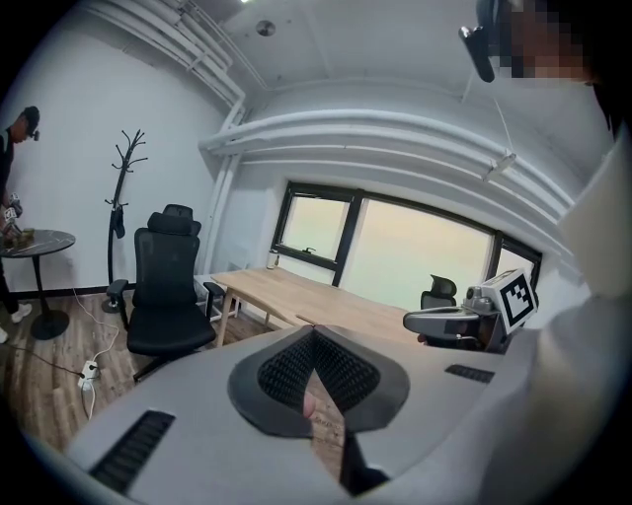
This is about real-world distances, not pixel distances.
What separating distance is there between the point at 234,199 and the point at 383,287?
2.014 m

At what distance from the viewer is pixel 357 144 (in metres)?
0.998

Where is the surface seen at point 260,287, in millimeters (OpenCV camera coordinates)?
(-325, 211, 878)

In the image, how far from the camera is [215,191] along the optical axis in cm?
161.9

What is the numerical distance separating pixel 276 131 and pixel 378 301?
1.883 meters

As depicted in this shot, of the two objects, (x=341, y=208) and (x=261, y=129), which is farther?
(x=341, y=208)

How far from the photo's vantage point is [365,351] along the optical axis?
71 millimetres

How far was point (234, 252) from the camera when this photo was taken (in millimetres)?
1687

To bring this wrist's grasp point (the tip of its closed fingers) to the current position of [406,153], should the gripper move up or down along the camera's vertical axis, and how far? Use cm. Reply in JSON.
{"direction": "up", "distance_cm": 80.7}

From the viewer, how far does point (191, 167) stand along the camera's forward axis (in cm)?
137.6

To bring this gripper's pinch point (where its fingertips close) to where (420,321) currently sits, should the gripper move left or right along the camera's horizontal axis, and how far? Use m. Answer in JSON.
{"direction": "right", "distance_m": 0.131}

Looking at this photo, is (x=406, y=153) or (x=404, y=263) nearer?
(x=406, y=153)

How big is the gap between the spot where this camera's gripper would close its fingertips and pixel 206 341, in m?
0.904

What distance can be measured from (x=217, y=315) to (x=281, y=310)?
117.3cm

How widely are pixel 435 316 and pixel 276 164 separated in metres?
1.842

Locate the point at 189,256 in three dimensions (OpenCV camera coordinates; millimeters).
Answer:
(-959, 28, 963)

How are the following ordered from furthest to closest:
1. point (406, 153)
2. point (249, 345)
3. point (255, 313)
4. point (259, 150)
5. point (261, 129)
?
point (255, 313), point (259, 150), point (261, 129), point (406, 153), point (249, 345)

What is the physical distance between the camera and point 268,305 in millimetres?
705

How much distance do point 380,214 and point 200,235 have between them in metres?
2.199

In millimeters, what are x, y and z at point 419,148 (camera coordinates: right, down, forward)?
(736, -730, 779)

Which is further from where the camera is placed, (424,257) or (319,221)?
(319,221)

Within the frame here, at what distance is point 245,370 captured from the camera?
0.056 meters

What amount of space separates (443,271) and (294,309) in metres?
1.388

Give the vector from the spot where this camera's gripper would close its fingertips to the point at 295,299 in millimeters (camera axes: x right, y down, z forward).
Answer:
(-109, 217, 739)

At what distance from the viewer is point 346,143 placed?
1.031 m

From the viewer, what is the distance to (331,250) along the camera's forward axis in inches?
62.66

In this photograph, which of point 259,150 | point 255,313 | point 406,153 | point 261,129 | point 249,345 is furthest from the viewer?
point 255,313
